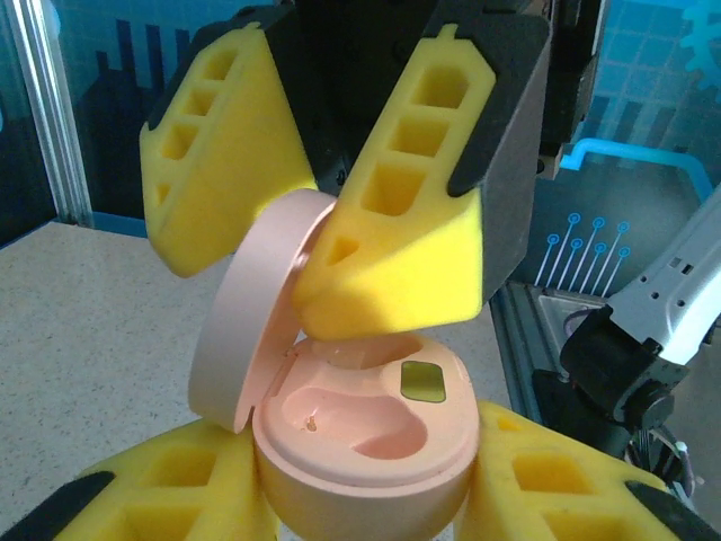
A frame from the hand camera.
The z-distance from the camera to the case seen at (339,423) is 76 millimetres.
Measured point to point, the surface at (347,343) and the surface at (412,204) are 31 millimetres apart.
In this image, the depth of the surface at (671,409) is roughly 361 millimetres.
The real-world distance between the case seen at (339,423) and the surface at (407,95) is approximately 62 millimetres.
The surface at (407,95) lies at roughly 85 millimetres from the camera.
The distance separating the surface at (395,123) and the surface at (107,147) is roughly 759 millimetres.
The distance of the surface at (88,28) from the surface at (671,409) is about 826 millimetres.
